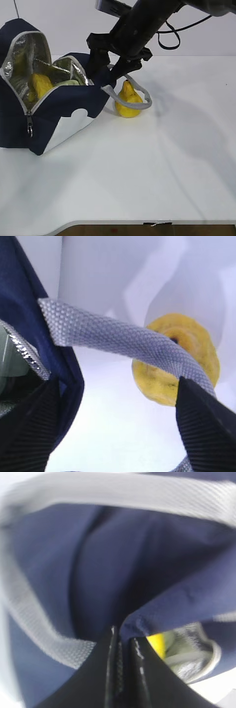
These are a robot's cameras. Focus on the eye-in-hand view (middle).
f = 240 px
What is the depth value of point (132, 442) (millimetres)? Digits only. -> 273
What is the depth value of point (132, 347) (millimetres)? Digits only. -> 107
What is the depth value of point (185, 304) (millimetres)? Digits only. -> 243
What is the depth value of point (183, 396) (millimetres)? Digits only. -> 111
What is the depth value of point (224, 326) (millimetres)? Digits only. -> 228
